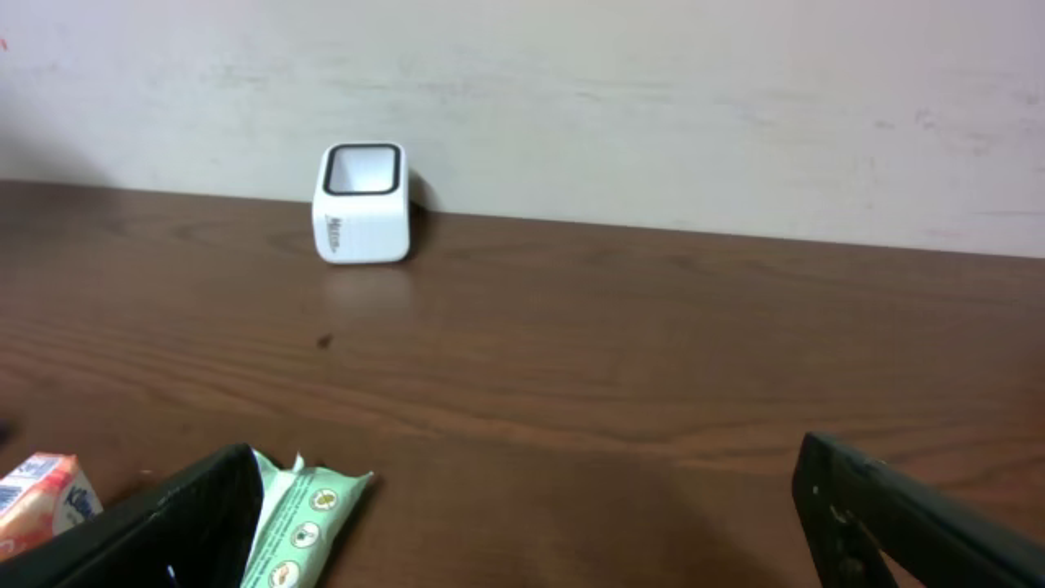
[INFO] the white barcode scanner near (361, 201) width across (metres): 0.086
